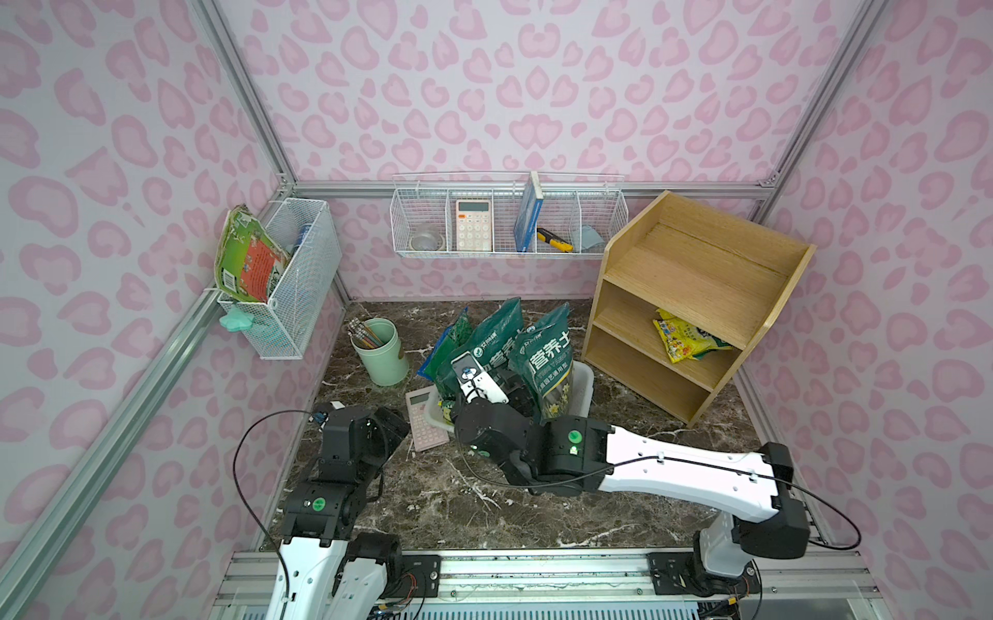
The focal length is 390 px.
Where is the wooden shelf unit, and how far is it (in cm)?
(686, 292), 79.5 cm
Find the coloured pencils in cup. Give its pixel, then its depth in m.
(364, 337), 0.933 m
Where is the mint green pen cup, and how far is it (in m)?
(386, 364), 0.980 m
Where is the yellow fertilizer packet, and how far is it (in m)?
(682, 340), 0.864 m
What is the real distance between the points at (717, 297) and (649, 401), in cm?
32.6
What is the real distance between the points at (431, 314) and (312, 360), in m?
0.359
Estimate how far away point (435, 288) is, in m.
1.248
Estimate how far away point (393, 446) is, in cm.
65.4
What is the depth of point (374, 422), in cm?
64.4
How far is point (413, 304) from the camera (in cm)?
123.6
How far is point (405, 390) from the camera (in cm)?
102.3
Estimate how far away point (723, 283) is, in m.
0.809
